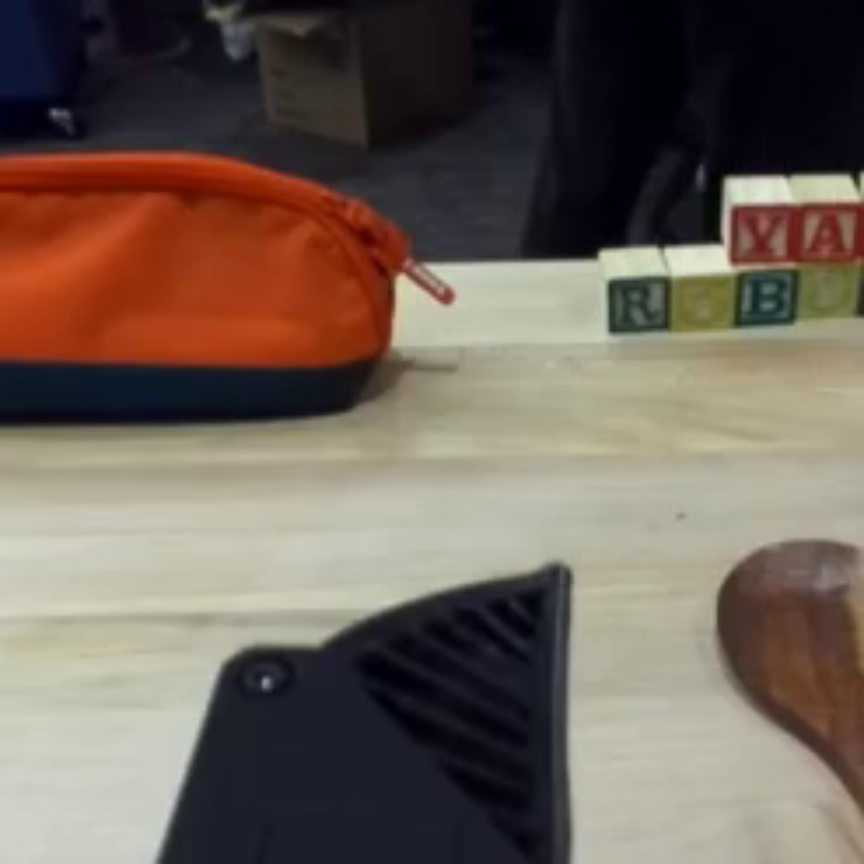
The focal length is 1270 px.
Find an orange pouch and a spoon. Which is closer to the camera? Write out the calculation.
Orange pouch: at (75, 288), depth ≈ 51.8 cm
Spoon: at (820, 620), depth ≈ 40.9 cm
Comparison: 40.9 < 51.8
Answer: spoon
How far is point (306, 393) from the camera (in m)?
0.535
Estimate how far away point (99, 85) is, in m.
3.490
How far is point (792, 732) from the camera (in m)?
0.391
